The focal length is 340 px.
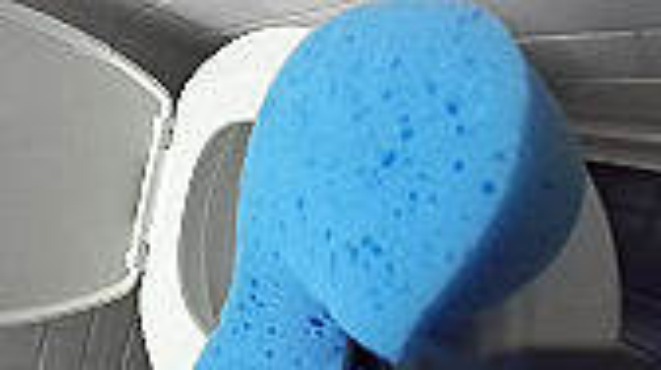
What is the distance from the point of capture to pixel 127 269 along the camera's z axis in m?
0.46

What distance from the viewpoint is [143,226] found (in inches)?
18.01

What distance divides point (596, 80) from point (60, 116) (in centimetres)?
56.3

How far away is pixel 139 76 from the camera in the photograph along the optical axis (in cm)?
44.5

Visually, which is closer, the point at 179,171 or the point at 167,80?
the point at 179,171

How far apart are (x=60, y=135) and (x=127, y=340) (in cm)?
55.1

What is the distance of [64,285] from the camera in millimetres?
433

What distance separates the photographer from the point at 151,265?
44.9 cm

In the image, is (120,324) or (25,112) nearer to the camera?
(25,112)

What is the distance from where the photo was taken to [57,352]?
0.69m

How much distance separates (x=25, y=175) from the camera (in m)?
0.42

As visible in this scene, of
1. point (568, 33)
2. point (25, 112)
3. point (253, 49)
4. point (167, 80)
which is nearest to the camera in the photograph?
point (568, 33)

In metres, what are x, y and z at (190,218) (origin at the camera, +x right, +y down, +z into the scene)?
(-0.162, 0.038, 0.429)

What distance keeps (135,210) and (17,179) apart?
5.27 inches

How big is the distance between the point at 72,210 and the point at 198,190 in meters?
0.17

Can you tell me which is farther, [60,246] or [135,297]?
[135,297]

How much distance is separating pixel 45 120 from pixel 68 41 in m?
0.10

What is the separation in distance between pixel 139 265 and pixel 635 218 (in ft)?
2.10

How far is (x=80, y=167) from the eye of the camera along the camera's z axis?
43.7 centimetres

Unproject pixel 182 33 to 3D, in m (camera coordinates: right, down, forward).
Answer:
(-0.220, -0.247, 0.545)

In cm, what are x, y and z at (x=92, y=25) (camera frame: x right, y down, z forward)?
(-39.9, -28.4, 59.6)

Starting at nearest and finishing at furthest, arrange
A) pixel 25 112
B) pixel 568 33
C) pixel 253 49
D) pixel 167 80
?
pixel 568 33, pixel 253 49, pixel 25 112, pixel 167 80

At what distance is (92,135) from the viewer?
43.9 centimetres
